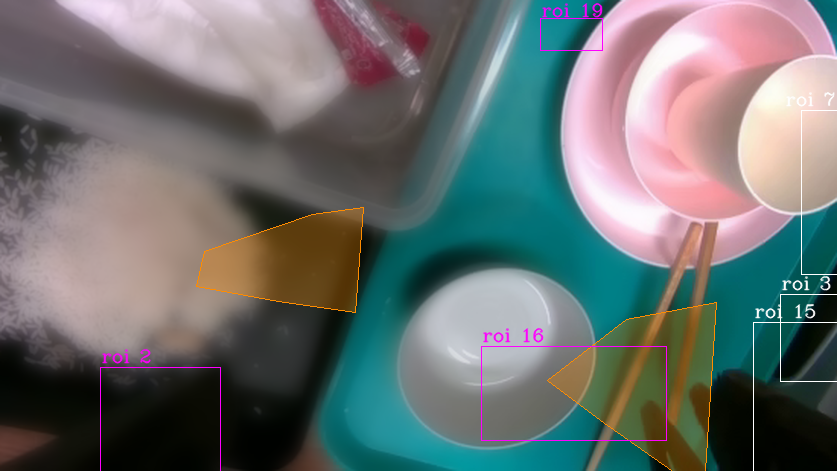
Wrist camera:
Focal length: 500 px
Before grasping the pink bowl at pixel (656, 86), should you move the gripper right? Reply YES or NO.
YES
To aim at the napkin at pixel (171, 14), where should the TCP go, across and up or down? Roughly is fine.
Left by 15 cm / up by 5 cm
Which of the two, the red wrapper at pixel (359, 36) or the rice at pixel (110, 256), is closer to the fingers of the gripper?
The red wrapper
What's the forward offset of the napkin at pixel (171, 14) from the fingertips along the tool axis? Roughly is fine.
18 cm
